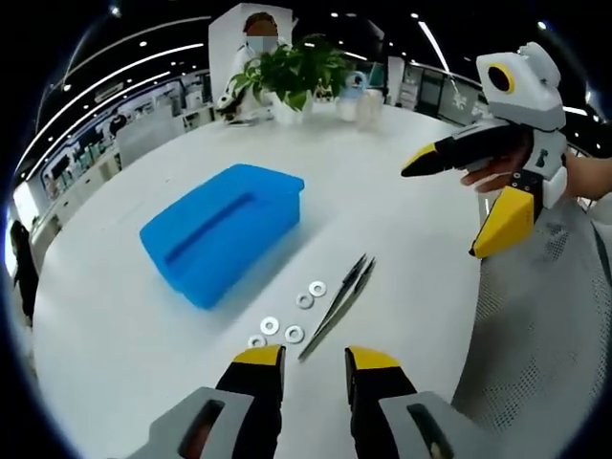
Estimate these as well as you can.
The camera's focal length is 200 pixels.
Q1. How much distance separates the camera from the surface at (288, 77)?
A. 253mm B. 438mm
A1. B

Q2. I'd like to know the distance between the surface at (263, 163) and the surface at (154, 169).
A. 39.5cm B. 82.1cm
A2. A

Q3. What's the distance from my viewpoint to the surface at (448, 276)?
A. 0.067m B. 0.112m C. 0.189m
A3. C

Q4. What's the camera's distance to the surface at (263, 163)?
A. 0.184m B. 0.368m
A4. B

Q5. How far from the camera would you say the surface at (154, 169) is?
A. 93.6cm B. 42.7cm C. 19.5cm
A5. B

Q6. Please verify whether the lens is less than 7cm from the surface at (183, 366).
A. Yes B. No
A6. B

